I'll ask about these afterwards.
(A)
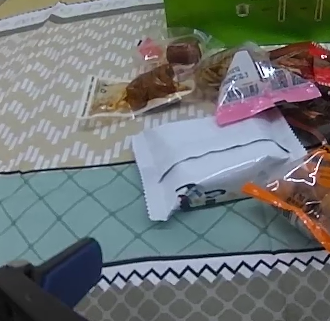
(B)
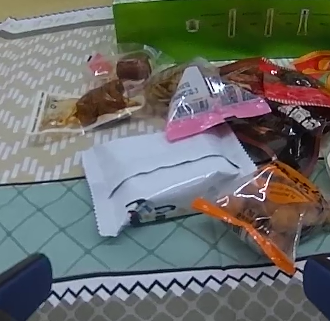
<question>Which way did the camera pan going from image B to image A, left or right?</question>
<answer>left</answer>
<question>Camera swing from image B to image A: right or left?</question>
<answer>left</answer>
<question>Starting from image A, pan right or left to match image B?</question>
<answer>right</answer>
